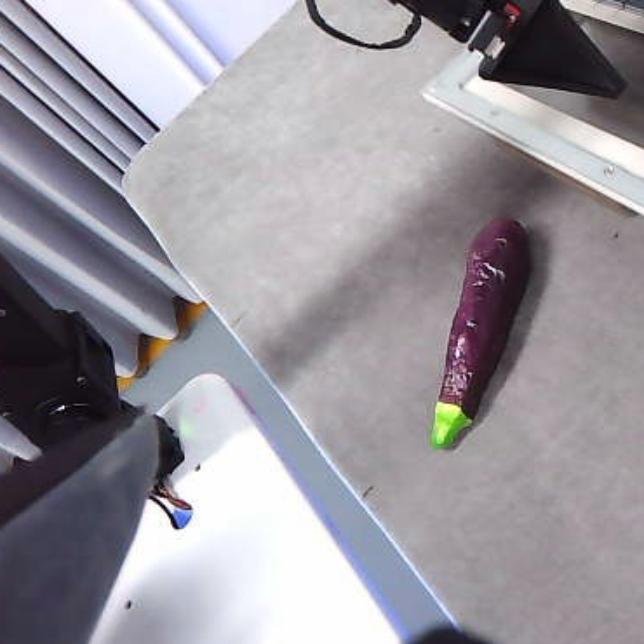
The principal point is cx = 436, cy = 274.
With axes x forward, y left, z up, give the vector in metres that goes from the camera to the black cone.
(0.468, -0.080, 0.128)
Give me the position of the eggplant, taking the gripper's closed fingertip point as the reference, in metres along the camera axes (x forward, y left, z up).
(0.400, -0.032, 0.005)
